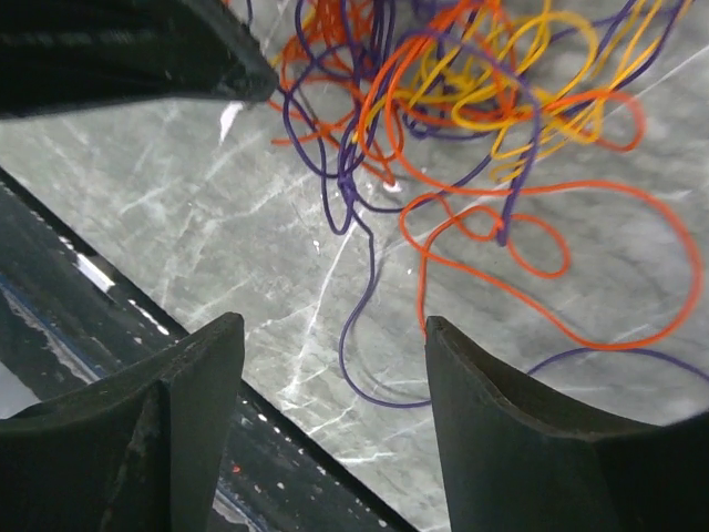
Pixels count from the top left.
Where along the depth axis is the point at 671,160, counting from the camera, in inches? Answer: 6.7 inches
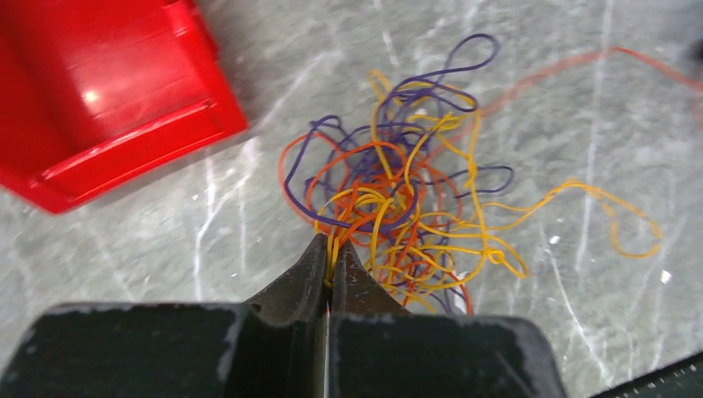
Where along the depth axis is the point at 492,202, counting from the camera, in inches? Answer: 10.5 inches
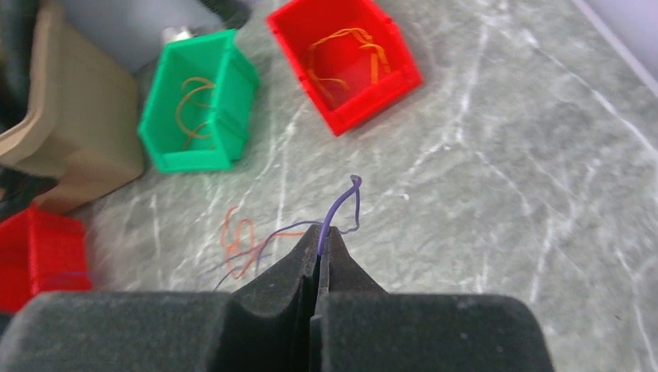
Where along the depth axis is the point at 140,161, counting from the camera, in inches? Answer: 21.3 inches
